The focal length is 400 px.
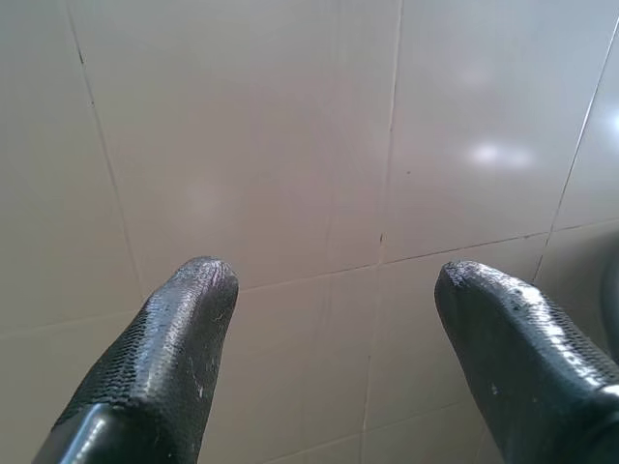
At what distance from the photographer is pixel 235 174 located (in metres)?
0.272

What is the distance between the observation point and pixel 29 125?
0.222 m

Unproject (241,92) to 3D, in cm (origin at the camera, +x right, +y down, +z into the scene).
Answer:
(-4.5, -8.7, 24.6)

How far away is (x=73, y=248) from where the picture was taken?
10.42 inches

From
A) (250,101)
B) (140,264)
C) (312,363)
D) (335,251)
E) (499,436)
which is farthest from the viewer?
(312,363)

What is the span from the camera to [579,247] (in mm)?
433

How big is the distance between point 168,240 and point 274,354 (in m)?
0.155

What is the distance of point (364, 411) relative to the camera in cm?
46.3

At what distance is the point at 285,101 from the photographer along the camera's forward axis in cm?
25.7

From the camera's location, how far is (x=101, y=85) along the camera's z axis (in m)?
0.222

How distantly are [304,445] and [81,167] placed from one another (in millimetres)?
386

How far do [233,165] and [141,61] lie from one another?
3.22 inches

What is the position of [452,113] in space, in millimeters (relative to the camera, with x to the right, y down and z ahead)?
(106, -90, 299)

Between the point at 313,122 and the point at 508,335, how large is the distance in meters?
0.223

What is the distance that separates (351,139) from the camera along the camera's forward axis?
28.4cm

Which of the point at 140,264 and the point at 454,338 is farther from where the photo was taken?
the point at 140,264

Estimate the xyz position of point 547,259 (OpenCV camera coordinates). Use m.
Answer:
(0.255, 0.030, 0.425)

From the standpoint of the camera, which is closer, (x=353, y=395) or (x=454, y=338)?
(x=454, y=338)

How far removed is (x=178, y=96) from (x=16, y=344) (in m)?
0.219

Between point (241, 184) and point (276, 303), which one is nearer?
point (241, 184)

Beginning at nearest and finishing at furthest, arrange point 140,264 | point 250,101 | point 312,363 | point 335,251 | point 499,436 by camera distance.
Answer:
point 499,436 → point 250,101 → point 140,264 → point 335,251 → point 312,363

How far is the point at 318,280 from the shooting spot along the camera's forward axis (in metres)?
0.341

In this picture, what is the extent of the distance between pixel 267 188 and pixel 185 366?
0.226m
